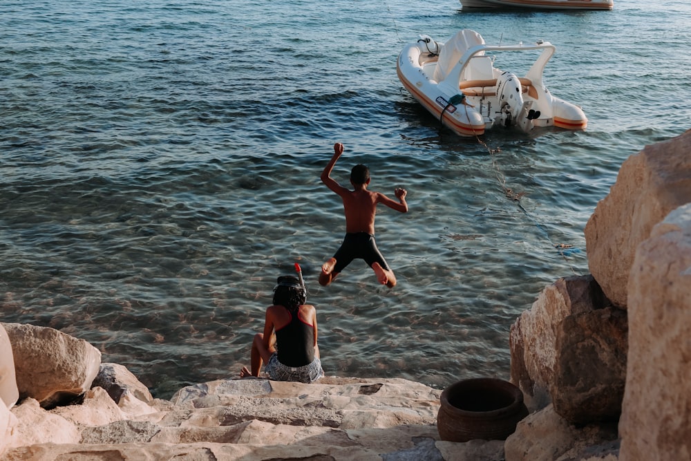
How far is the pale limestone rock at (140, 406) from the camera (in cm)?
544.5
